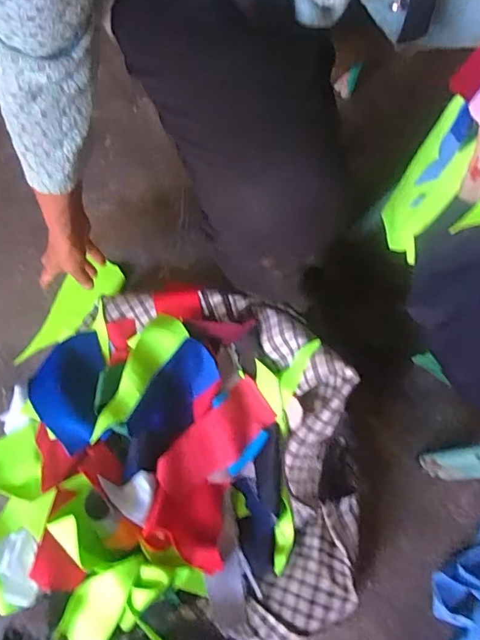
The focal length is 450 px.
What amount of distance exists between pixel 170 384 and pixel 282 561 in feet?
0.82

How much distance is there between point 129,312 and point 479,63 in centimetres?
48.5

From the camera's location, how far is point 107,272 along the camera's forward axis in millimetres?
673

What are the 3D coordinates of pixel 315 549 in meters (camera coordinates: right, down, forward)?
(0.088, 0.274, 0.570)

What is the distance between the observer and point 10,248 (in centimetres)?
73.1

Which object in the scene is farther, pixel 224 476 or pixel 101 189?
pixel 101 189

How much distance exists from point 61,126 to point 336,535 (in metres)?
0.54

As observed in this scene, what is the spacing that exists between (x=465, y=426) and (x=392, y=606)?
9.94 inches

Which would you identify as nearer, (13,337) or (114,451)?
(114,451)

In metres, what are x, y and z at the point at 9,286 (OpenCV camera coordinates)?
(-0.380, -0.058, 0.711)

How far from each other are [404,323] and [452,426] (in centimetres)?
15.8

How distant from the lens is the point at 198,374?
1.872 ft

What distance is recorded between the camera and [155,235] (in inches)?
28.64

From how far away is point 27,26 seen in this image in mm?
288

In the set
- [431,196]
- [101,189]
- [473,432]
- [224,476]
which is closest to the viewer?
[431,196]

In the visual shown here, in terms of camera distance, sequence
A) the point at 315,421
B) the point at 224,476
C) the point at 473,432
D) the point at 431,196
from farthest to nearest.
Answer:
the point at 473,432
the point at 224,476
the point at 315,421
the point at 431,196

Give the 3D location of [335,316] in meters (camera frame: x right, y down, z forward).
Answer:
(0.153, -0.009, 0.737)

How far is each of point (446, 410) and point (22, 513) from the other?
0.61 m

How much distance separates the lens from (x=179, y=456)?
1.829 ft

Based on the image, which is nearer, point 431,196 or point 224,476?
point 431,196

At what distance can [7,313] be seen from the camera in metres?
0.70

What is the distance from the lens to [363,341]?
710mm

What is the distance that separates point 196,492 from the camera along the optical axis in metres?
0.56
